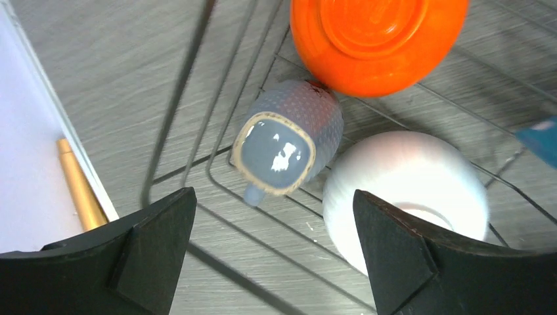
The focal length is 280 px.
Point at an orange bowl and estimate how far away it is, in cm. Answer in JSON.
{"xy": [372, 44], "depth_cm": 14.7}
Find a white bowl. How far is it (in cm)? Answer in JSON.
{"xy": [402, 165], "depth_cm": 17.6}
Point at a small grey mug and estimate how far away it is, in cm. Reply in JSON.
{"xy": [287, 142], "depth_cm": 14.3}
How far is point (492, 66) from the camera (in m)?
0.203
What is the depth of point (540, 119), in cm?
20.6
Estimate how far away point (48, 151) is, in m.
0.374
